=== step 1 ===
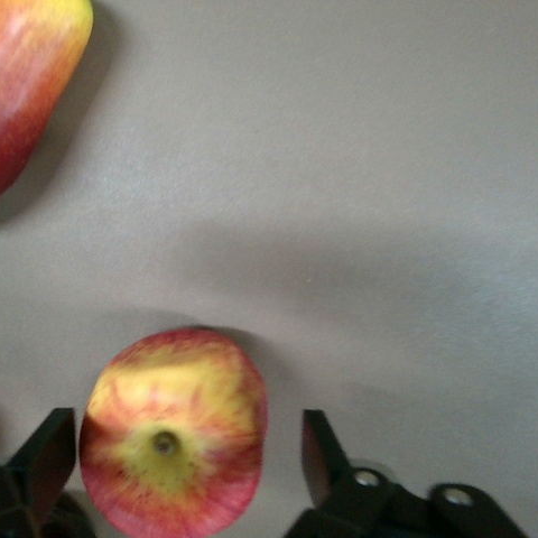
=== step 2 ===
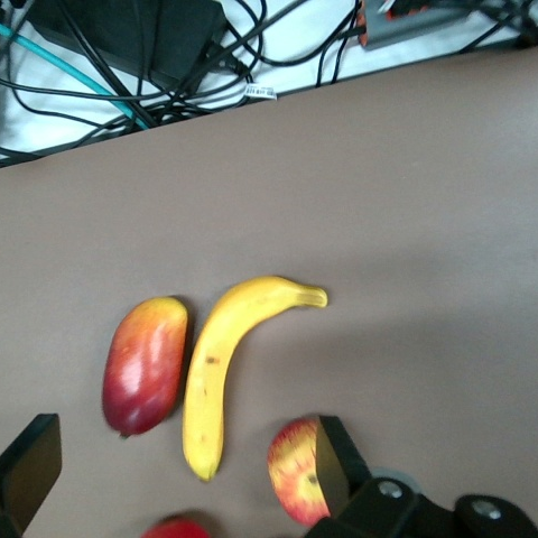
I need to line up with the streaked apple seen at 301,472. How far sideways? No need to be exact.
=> Right 3 inches
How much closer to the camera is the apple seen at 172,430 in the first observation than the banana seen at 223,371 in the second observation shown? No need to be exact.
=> 9 inches
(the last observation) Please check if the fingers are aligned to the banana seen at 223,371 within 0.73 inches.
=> No
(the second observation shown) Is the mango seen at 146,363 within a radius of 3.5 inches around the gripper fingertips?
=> No
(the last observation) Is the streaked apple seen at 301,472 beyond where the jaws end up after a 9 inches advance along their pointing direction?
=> No
